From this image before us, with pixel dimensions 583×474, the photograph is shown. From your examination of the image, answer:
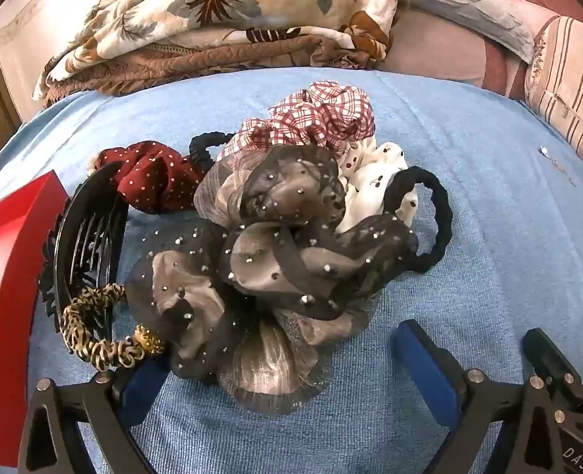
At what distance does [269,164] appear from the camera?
0.076 metres

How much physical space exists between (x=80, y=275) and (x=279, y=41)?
41.6 centimetres

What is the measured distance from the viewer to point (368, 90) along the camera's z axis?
0.270 m

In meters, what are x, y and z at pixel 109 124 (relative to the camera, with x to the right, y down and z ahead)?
(-0.252, -0.160, 0.258)

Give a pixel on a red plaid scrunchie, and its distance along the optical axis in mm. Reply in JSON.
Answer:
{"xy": [321, 117], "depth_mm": 110}

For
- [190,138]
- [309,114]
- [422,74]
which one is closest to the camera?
[309,114]

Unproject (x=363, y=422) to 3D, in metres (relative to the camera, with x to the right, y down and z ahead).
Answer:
(0.029, 0.074, 0.078)

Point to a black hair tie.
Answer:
(432, 216)

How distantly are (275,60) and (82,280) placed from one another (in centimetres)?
41.7

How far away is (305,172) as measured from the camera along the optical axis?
74 mm

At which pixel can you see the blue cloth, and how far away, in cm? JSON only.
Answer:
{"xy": [477, 228], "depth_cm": 13.5}

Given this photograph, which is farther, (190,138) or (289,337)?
(190,138)

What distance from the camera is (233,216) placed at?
0.080 meters

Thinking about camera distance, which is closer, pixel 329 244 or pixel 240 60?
pixel 329 244

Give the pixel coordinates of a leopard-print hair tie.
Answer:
(96, 335)

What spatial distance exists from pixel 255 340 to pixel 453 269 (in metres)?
0.112

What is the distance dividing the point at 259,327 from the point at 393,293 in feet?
0.232

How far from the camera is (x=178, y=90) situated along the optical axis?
1.005 ft

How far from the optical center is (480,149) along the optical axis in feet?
0.652

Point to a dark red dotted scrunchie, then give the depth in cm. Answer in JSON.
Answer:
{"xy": [149, 179], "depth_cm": 11.0}

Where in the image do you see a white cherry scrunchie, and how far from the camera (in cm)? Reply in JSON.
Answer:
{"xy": [374, 175], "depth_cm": 12.2}

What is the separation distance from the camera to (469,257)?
0.123 metres

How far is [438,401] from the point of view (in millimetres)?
60
